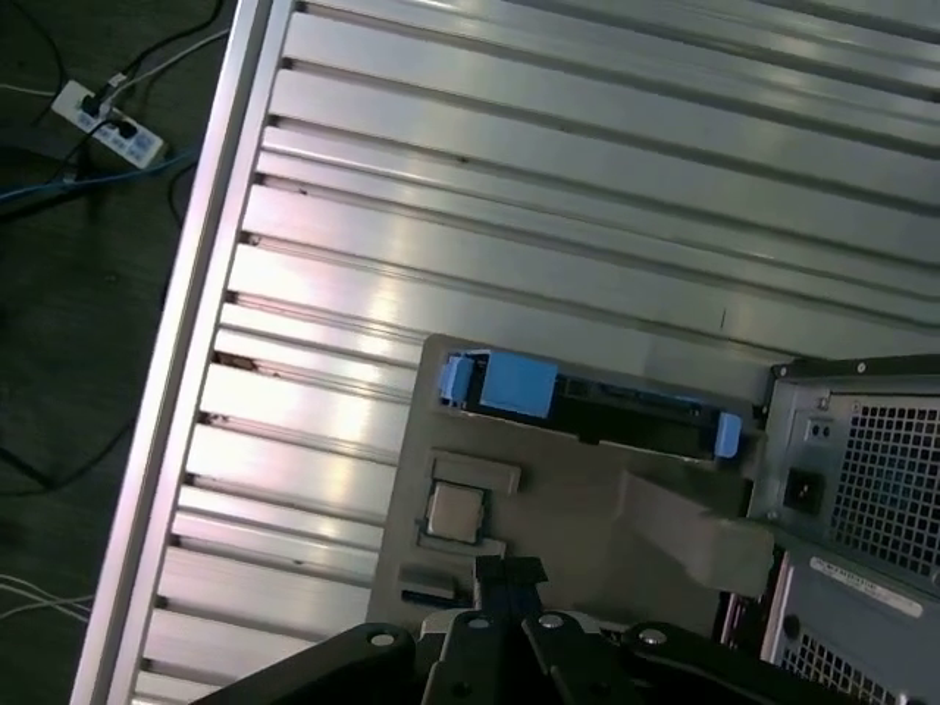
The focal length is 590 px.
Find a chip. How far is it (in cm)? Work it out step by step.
Pixel: (453, 511)
Edge pixels: (429, 507), (482, 519)
Apparent size = √((482 - 429)² + (519 - 507)²) = 54 px
Physical size ≈ 3.3 cm
Depth = focal length · physical size / apparent size = 590 · 3.3 / 54 = 36.1 cm
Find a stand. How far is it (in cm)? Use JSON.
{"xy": [588, 501], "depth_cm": 37.0}
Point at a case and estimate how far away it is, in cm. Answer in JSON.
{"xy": [867, 470], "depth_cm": 29.6}
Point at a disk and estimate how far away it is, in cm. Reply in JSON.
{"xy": [514, 385], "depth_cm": 21.9}
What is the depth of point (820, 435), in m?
0.34
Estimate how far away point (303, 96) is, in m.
0.38
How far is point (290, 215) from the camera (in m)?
0.38
